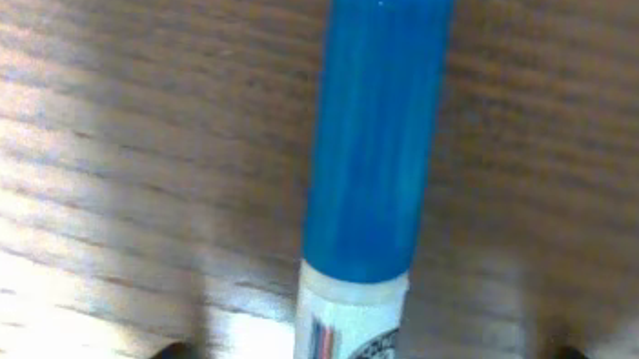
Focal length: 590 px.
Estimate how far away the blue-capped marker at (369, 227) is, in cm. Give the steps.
Actual size ~ 1.3 cm
Opposite edges: (307, 221), (416, 233)
Size in pixels = sqrt((416 - 307)**2 + (233 - 221)**2) = 110 px
Distance from the camera = focal length * actual size / size in pixels = 590 * 1.3 / 110 = 7.0 cm
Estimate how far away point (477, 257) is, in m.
0.089
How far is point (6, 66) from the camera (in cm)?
8.2
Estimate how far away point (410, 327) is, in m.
0.094
